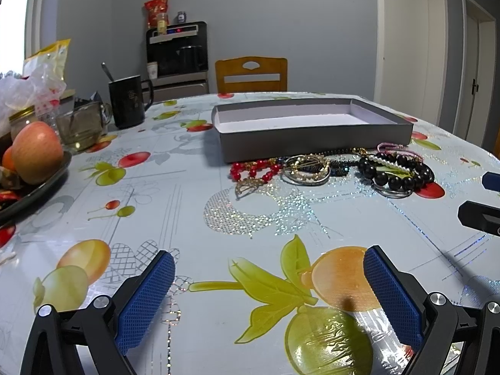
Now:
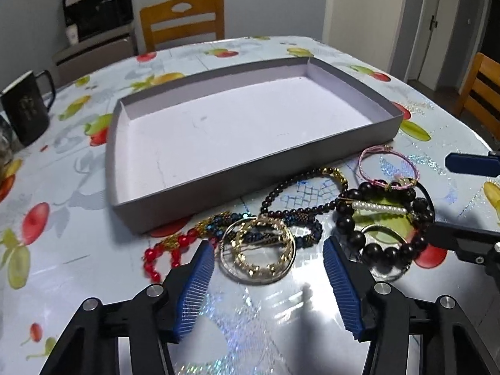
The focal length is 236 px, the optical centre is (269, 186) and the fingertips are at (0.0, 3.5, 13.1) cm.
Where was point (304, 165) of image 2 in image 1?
[340, 143]
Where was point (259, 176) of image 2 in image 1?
[310, 144]
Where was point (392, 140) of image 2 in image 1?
[407, 146]
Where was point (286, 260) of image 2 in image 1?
[324, 174]
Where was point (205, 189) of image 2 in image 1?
[275, 143]
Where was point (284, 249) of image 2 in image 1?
[324, 169]
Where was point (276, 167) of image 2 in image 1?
[322, 141]
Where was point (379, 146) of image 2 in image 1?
[395, 145]
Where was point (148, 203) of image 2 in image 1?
[243, 138]
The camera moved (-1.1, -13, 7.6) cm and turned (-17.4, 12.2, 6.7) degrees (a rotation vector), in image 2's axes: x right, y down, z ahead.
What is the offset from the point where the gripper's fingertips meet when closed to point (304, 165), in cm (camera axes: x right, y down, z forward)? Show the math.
Same point in image 1: (340, 143)
Lens distortion: small
Corrected for the turn = (340, 143) rotated by (17.4, -12.2, -6.7) degrees = (282, 59)
Disparity in y = 59 - 165 = -106 px
Pixels from centre = 59 - 186 = -127 px
Depth = (focal length * move down - pixels from centre * move ahead) / disparity = (236 * (-13) - (-127) * 7.6) / (-106) = (-3068 - (-965.2)) / (-106) = -2102.8 / (-106) = 19.8 cm
Right of the camera = (x - centre x) * depth / focal length = (304 - 269) * 19.8 / 236 = 2.9 cm
Down from the camera = (y - centre y) * depth / focal length = (165 - 186) * 19.8 / 236 = -1.8 cm
Offset = (right, down, depth) - fingertips = (2.9, -1.8, 19.8) - (0.0, 3.5, 13.1) = (2.9, -5.3, 6.7) cm
Between the fingers? no
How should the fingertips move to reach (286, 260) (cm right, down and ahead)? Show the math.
Same point in image 1: (324, 174)
Lens distortion: small
Corrected for the turn = (324, 174) rotated by (17.4, -12.2, -6.7) degrees = (268, 96)
Disparity in y = 96 - 260 = -164 px
Pixels from centre = 96 - 186 = -90 px
Depth = (focal length * move down - pixels from centre * move ahead) / disparity = (236 * (-13) - (-90) * 7.6) / (-164) = (-3068 - (-684)) / (-164) = -2384 / (-164) = 14.5 cm
Right of the camera = (x - centre x) * depth / focal length = (286 - 269) * 14.5 / 236 = 1.0 cm
Down from the camera = (y - centre y) * depth / focal length = (260 - 186) * 14.5 / 236 = 4.5 cm
Offset = (right, down, depth) - fingertips = (1.0, 4.5, 14.5) - (0.0, 3.5, 13.1) = (1.0, 1.0, 1.4) cm
Between the fingers? maybe
